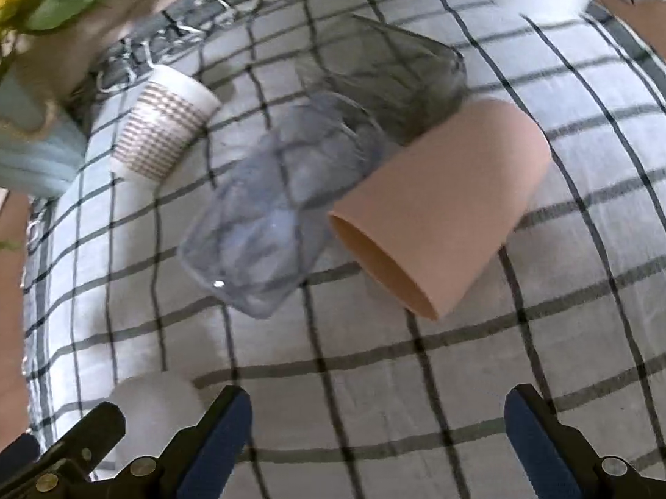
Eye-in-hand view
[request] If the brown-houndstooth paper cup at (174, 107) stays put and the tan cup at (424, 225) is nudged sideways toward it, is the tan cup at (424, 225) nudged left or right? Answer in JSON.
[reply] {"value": "left"}
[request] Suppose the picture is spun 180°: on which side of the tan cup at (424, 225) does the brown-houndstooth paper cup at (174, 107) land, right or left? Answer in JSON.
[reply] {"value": "right"}
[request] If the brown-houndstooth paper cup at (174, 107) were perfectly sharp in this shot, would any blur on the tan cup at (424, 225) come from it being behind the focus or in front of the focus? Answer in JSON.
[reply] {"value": "in front of the focus"}
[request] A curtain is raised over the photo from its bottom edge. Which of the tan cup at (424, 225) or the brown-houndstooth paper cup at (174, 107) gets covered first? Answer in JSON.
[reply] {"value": "the tan cup"}
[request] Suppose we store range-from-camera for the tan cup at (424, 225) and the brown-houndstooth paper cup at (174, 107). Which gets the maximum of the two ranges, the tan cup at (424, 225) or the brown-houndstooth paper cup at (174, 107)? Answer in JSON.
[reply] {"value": "the brown-houndstooth paper cup"}
